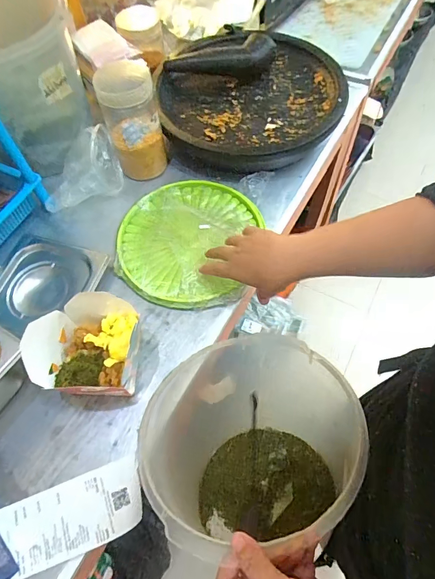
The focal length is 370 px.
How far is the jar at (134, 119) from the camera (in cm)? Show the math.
Edges: (116, 61), (146, 181)
Actual size ≈ 21.7 cm
Apparent size = √((146 − 116)² + (181 − 61)²) = 124 px
Depth = focal length × actual size / apparent size = 370 × 21.7 / 124 = 64.8 cm
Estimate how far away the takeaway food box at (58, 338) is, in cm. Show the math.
Edges: (20, 343), (139, 343)
Actual size ≈ 15.7 cm
Apparent size = 139 − 20 = 119 px
Depth = focal length × actual size / apparent size = 370 × 15.7 / 119 = 48.8 cm
